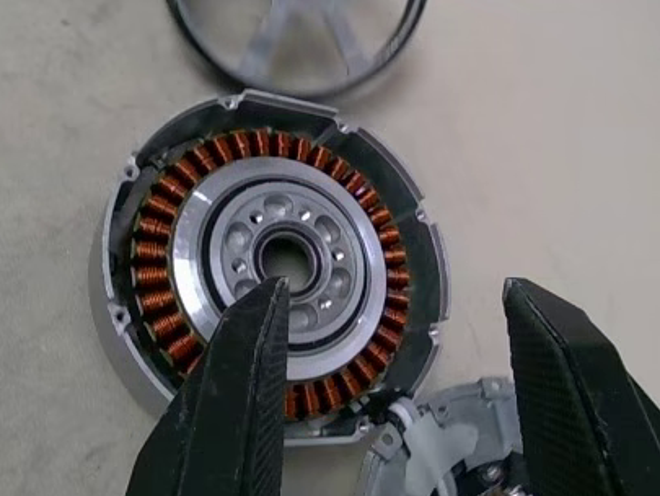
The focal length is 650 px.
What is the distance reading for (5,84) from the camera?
0.544 ft

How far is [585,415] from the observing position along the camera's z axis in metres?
0.073

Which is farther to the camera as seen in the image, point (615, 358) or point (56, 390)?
point (56, 390)

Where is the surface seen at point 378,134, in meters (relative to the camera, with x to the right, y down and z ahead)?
(0.016, -0.036, 0.202)

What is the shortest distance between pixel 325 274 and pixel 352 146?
0.041m

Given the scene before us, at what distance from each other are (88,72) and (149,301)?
71 millimetres

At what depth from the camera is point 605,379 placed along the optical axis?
76 millimetres

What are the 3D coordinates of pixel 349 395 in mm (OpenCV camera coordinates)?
(5, 36, 162)

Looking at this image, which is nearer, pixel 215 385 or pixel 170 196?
pixel 215 385

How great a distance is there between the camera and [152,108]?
7.05 inches

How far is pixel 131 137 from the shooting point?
6.87 inches

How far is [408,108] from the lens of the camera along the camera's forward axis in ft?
0.688

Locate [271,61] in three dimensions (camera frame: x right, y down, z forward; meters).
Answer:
(-0.018, -0.058, 0.195)

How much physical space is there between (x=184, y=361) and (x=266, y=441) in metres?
0.078

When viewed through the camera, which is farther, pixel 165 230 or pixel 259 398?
pixel 165 230

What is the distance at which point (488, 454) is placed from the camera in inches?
6.40

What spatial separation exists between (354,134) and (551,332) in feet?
0.363

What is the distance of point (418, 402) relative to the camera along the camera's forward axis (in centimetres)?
16.2

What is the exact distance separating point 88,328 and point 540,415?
0.361ft

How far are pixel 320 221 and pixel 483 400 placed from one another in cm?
6.2

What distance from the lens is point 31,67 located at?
6.69 inches
